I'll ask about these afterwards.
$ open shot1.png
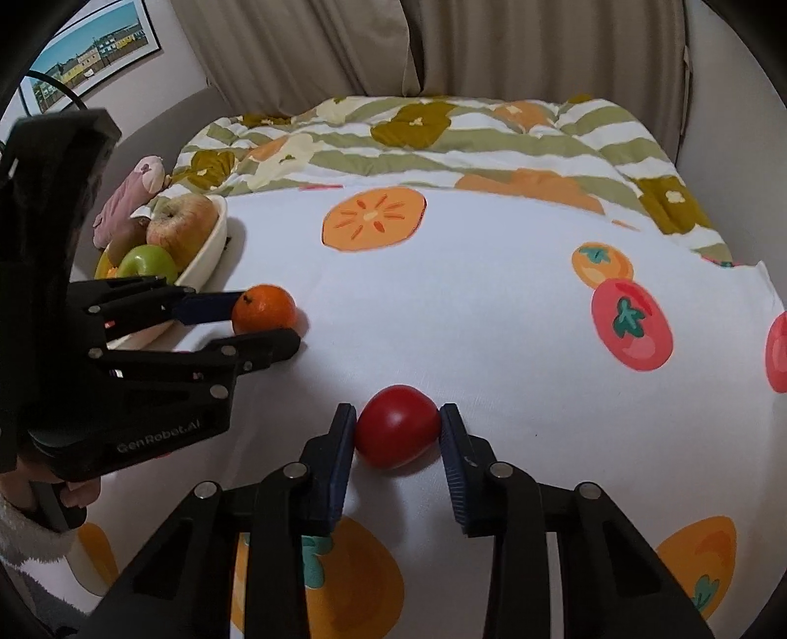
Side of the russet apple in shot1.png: left.
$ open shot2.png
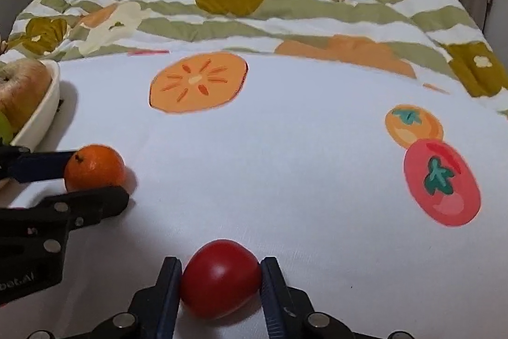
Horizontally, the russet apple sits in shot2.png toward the left.
